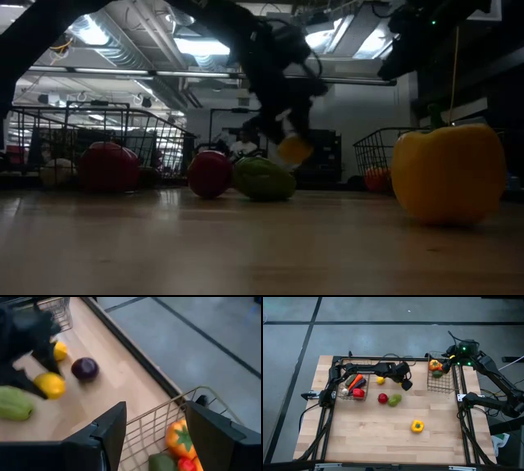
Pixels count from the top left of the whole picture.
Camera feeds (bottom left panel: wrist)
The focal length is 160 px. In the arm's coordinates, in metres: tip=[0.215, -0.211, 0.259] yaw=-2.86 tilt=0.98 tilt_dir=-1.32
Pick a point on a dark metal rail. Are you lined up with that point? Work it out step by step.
Dark metal rail: pixel (149, 369)
Spot straight below the gripper: (140, 467)
Gap right in the picture ~ 0.026 m
Gap up in the picture ~ 0.239 m
Picture right, in the arm's axes = (cos(yaw), sin(yaw)) = (cos(-2.86), sin(-2.86)) = (-0.961, -0.278)
Picture up, in the arm's axes = (-sin(yaw), cos(yaw)) = (0.278, -0.961)
Move = gap right * picture right + gap up * picture up = 0.026 * (-0.961, -0.278) + 0.239 * (0.278, -0.961) = (0.041, -0.237) m
Goal = tip + move = (0.215, -0.211) + (0.041, -0.237) = (0.256, -0.448) m
Distance to move = sqrt(0.041**2 + (-0.237)**2) = 0.241 m
Lined up (within 0.02 m)? 0.241 >= 0.02, so no
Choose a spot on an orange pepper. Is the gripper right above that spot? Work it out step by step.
Orange pepper: pixel (178, 438)
Spot straight below the gripper: (140, 467)
Gap right in the picture ~ 0.071 m
Gap up in the picture ~ 0.044 m
Picture right, in the arm's axes = (cos(yaw), sin(yaw)) = (cos(-2.86), sin(-2.86)) = (-0.961, -0.278)
Picture up, in the arm's axes = (-sin(yaw), cos(yaw)) = (0.278, -0.961)
Move = gap right * picture right + gap up * picture up = 0.071 * (-0.961, -0.278) + 0.044 * (0.278, -0.961) = (-0.056, -0.062) m
Goal = tip + move = (0.215, -0.211) + (-0.056, -0.062) = (0.159, -0.273) m
Distance to move = sqrt((-0.056)**2 + (-0.062)**2) = 0.084 m
Lined up (within 0.02 m)? 0.084 >= 0.02, so no
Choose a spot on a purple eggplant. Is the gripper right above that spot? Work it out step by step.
Purple eggplant: pixel (85, 368)
Spot straight below the gripper: (140, 467)
Gap right in the picture ~ -0.139 m
Gap up in the picture ~ 0.211 m
Picture right, in the arm's axes = (cos(yaw), sin(yaw)) = (cos(-2.86), sin(-2.86)) = (-0.961, -0.278)
Picture up, in the arm's axes = (-sin(yaw), cos(yaw)) = (0.278, -0.961)
Move = gap right * picture right + gap up * picture up = -0.139 * (-0.961, -0.278) + 0.211 * (0.278, -0.961) = (0.192, -0.164) m
Goal = tip + move = (0.215, -0.211) + (0.192, -0.164) = (0.407, -0.375) m
Distance to move = sqrt(0.192**2 + (-0.164)**2) = 0.253 m
Lined up (within 0.02 m)? 0.253 >= 0.02, so no
